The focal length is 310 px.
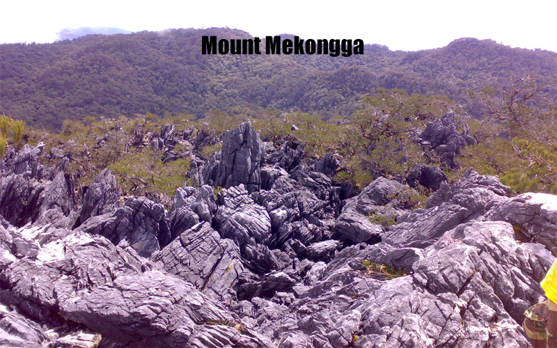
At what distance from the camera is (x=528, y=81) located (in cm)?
2427

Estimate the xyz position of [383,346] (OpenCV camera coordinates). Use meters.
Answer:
(1.91, 3.12, 5.66)

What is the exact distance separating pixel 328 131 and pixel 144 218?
2004 centimetres

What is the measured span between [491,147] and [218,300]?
20.8 m

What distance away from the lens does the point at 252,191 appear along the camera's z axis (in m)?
22.1

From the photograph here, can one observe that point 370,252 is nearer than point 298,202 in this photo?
Yes

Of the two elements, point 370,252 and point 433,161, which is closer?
point 370,252

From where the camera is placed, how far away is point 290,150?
27.8 m

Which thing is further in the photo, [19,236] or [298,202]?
[298,202]

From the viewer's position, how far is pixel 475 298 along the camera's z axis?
6.09 meters

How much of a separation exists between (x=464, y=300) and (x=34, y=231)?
44.4 ft

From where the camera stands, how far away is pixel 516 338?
539cm

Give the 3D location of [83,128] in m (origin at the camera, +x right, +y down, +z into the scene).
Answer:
(-26.45, -6.18, 42.34)

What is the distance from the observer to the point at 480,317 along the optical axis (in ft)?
19.1

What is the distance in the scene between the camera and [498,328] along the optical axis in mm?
5598

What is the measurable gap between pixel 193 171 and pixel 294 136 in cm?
1021

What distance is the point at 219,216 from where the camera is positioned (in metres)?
16.7

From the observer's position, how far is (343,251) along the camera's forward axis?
13.3 metres

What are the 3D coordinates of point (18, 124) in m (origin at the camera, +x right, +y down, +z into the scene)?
(-32.20, -6.08, 38.72)

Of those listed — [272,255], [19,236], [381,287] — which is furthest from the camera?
[272,255]

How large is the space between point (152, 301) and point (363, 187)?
1754 cm

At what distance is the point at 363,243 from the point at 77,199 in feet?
73.6

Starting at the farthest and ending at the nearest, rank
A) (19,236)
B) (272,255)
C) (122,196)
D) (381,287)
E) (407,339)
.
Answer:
(122,196) → (272,255) → (19,236) → (381,287) → (407,339)
